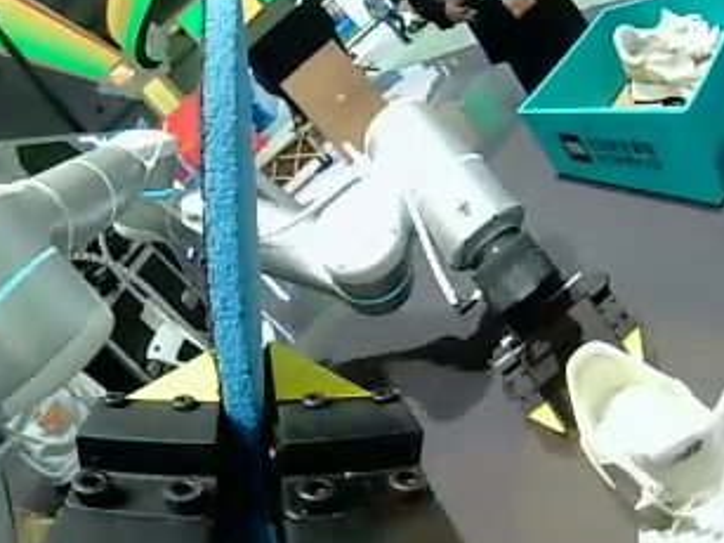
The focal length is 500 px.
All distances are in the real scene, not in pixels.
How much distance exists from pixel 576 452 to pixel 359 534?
457 mm

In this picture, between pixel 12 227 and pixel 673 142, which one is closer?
pixel 12 227

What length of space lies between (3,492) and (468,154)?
0.660 m

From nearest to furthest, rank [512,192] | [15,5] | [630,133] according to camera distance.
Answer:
1. [630,133]
2. [512,192]
3. [15,5]

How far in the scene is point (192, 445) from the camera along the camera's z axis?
0.079 metres

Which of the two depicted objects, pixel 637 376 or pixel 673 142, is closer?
pixel 637 376

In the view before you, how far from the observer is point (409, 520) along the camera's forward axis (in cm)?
7.5

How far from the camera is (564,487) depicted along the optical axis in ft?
1.394

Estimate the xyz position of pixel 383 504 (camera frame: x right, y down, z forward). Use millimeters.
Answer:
(5, 39, 78)

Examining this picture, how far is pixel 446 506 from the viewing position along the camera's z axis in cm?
50.5

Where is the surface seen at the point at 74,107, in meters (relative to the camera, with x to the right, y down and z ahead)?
(-4.209, -2.331, 6.185)

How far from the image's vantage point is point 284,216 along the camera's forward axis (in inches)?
23.60

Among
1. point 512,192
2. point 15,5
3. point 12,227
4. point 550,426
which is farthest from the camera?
point 15,5

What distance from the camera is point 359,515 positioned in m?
0.075

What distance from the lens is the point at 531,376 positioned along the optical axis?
17.72 inches

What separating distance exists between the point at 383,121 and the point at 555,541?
47.2 centimetres

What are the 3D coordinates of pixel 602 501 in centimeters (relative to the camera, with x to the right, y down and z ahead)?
(22.5, 21.5, 38.2)

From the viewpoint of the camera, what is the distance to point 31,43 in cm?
537.0

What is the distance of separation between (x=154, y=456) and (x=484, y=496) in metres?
0.485

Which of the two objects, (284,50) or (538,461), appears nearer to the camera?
(538,461)

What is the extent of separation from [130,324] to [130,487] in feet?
7.787

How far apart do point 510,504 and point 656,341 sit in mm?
216

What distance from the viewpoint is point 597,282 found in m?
0.431
